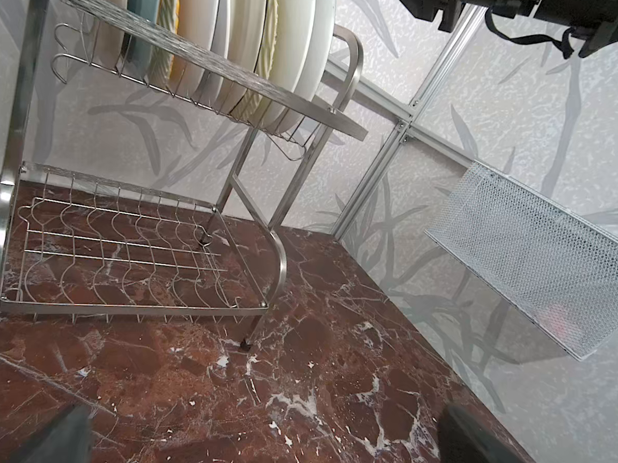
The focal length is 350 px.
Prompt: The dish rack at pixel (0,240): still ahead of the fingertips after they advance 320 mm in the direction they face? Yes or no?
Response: no

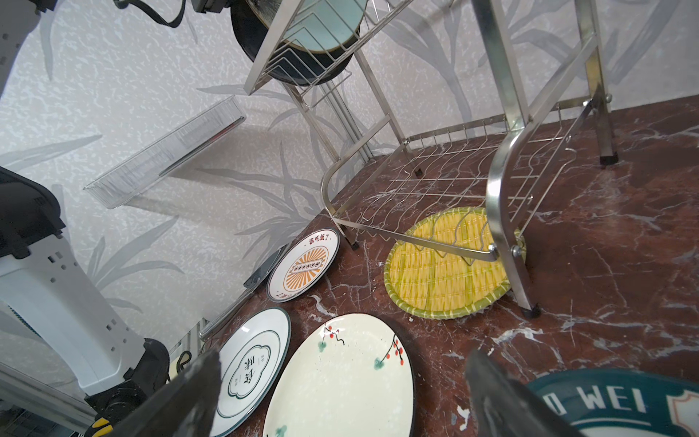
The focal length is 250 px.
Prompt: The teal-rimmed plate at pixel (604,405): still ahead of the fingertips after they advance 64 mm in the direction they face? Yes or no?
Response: no

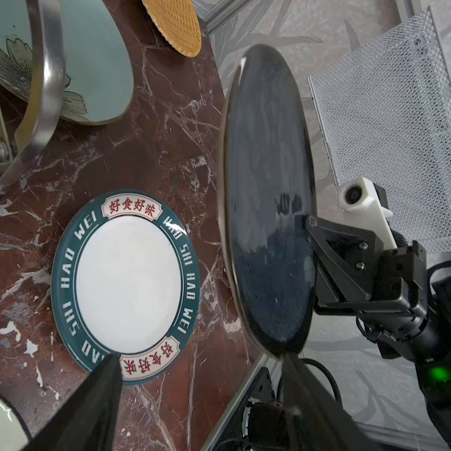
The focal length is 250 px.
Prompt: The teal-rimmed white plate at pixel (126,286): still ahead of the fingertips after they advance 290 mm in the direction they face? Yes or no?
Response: no

